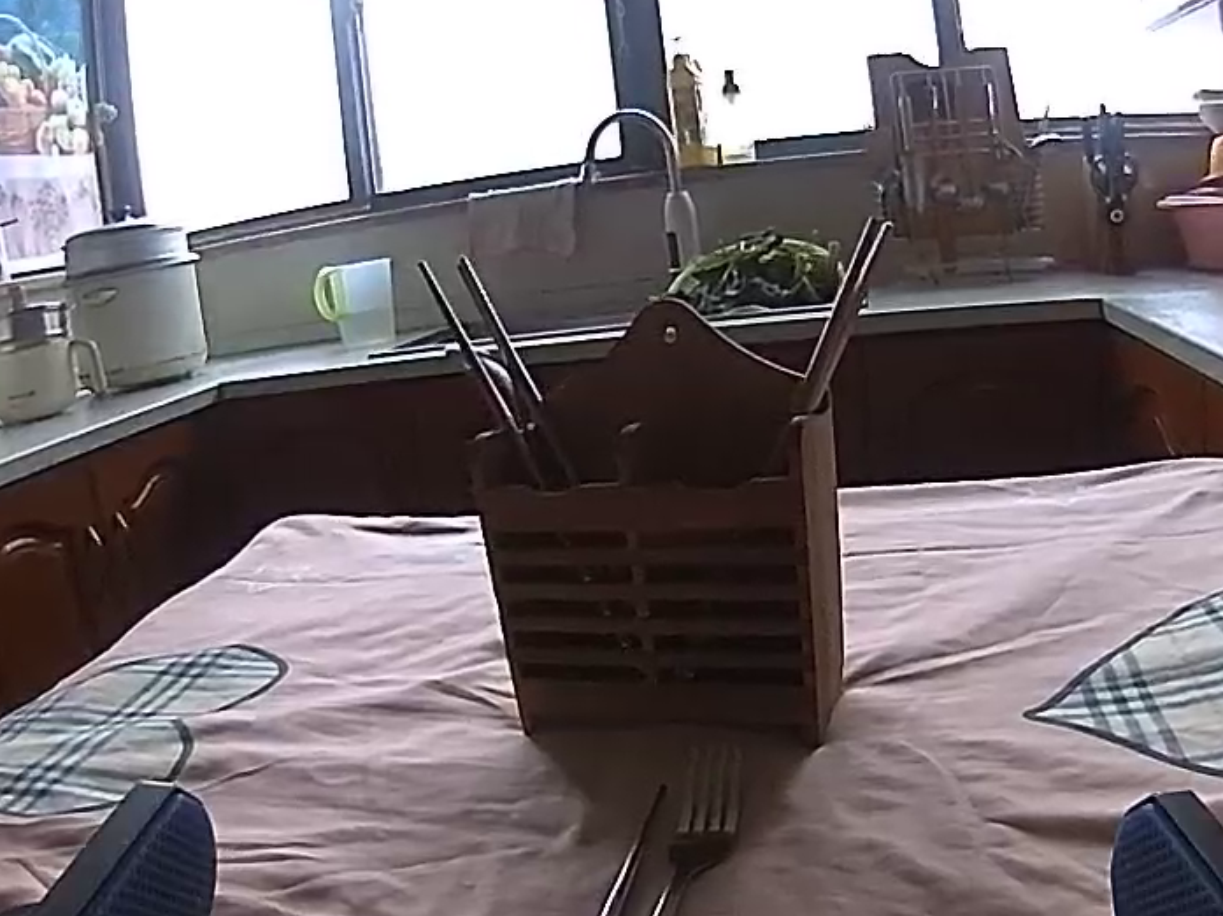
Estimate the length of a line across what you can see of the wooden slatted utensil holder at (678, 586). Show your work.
Actual span ≈ 18.8 cm
Edge pixels: (647, 308), (667, 724)
Span in the image = √((667 - 647)² + (724 - 308)²) = 416 px
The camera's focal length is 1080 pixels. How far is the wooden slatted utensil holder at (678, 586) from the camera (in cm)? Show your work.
Depth = focal length × actual span / span in the image = 1080 × 18.8 / 416 = 48.8 cm
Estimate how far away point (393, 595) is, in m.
0.695
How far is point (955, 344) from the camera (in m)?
1.502
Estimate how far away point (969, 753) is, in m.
0.418
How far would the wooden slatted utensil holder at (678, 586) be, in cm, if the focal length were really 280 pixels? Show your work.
Depth = focal length × actual span / span in the image = 280 × 18.8 / 416 = 12.7 cm
